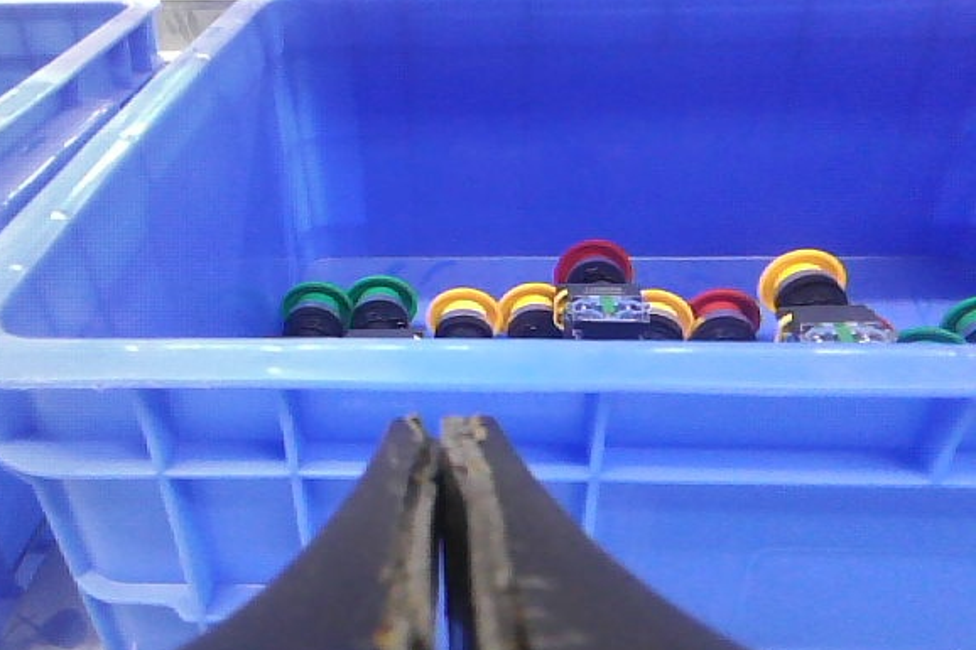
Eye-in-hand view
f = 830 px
The straight-line distance between the gripper tips and the blue crate at (453, 363) is 5 cm.
